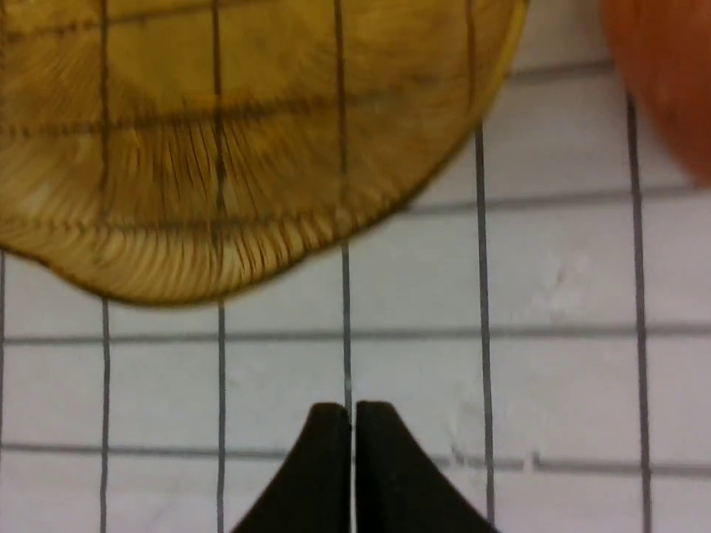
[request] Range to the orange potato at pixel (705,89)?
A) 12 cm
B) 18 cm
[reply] B
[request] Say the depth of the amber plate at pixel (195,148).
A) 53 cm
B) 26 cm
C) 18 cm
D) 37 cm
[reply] B
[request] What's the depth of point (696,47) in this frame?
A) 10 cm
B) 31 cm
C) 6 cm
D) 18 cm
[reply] D
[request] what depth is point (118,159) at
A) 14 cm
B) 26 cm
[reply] B
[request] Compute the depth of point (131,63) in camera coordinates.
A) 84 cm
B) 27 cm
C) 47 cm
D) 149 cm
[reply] B
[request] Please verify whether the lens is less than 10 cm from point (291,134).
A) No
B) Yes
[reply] A
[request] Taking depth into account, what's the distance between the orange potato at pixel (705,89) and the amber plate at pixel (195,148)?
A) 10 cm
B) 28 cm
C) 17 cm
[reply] C
